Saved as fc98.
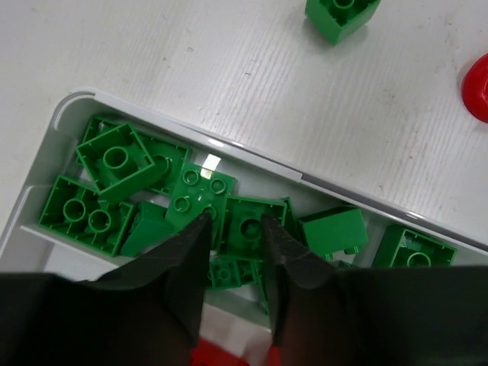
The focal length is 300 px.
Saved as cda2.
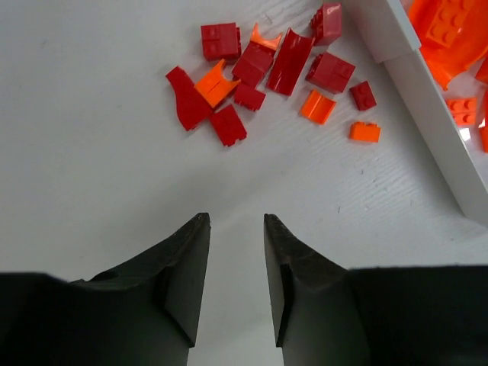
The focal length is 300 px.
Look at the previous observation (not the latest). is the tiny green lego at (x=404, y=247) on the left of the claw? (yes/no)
no
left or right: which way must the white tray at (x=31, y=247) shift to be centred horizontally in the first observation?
right
